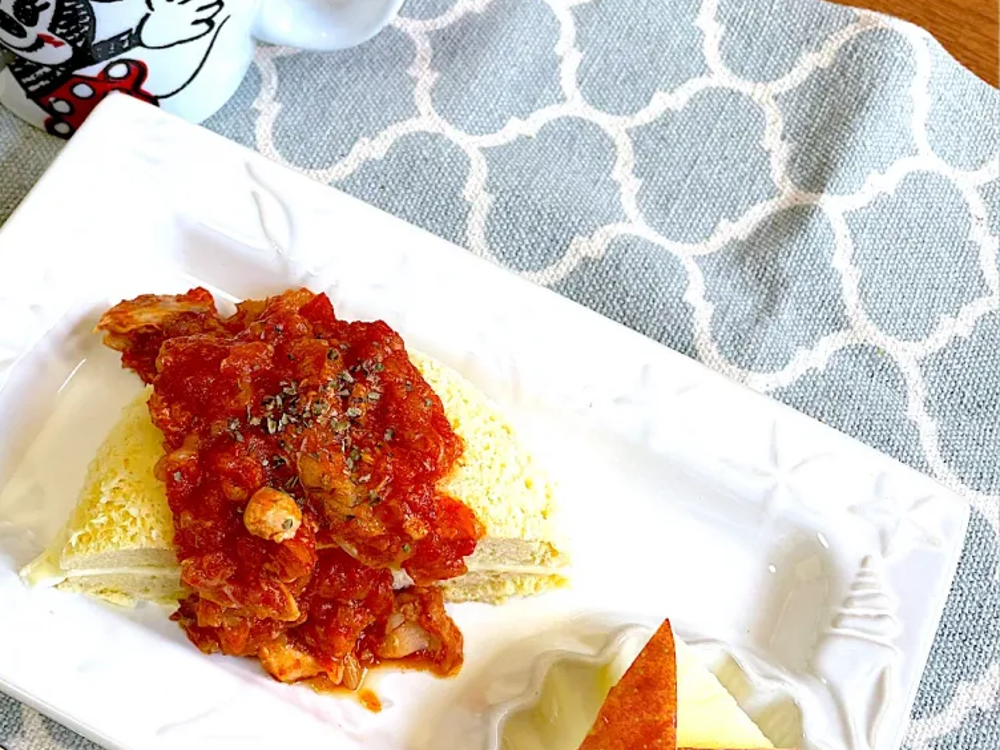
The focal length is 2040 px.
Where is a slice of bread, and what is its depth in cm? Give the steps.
Pixel: (142, 513)
Edge pixels: (28, 567), (551, 495)
Span in the image = √((551 − 28)² + (567 − 495)²) = 528 px
Actual span ≈ 10.7 cm
Depth = focal length × actual span ÷ span in the image = 2040 × 10.7 ÷ 528 = 41.3 cm
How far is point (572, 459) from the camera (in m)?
0.438
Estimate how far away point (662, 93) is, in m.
0.493
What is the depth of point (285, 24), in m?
0.469
